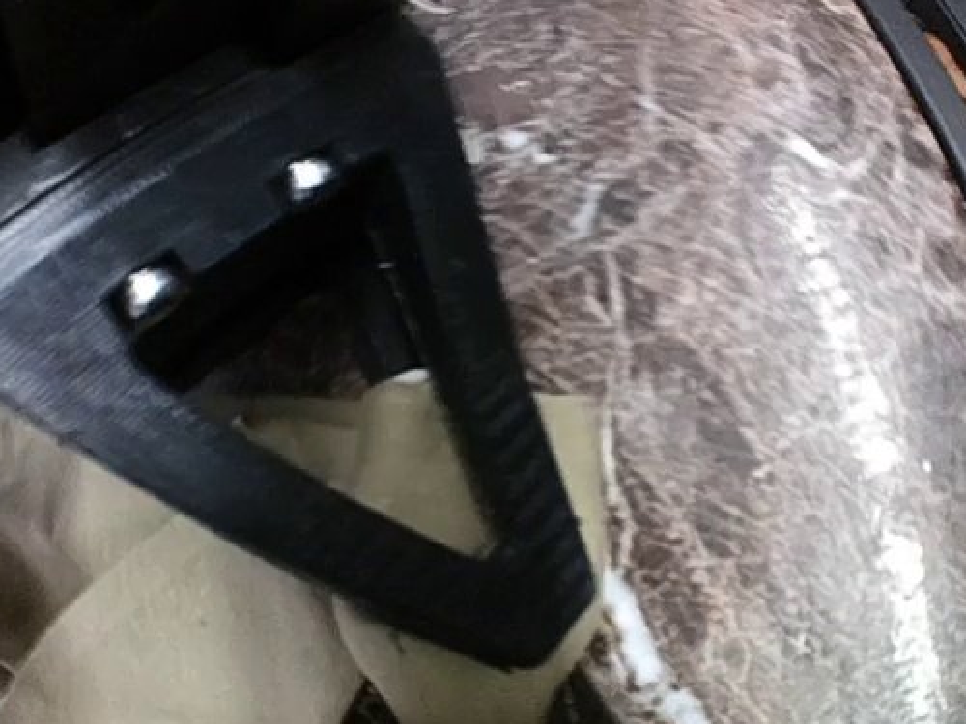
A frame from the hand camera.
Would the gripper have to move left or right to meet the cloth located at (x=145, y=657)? Left
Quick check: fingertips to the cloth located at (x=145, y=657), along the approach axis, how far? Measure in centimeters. Roughly 0.9 centimeters
